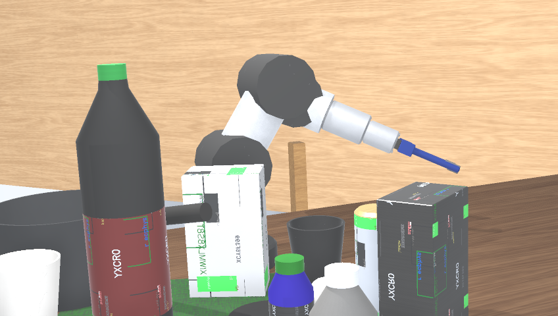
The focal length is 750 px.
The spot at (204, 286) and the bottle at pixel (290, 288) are 24.3 centimetres apart.
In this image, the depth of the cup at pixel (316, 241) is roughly 93.3 centimetres.
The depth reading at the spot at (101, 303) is 79.4 centimetres.
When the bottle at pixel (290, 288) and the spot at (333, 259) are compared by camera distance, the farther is the spot at (333, 259).
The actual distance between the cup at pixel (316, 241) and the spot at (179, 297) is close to 19.7 centimetres.
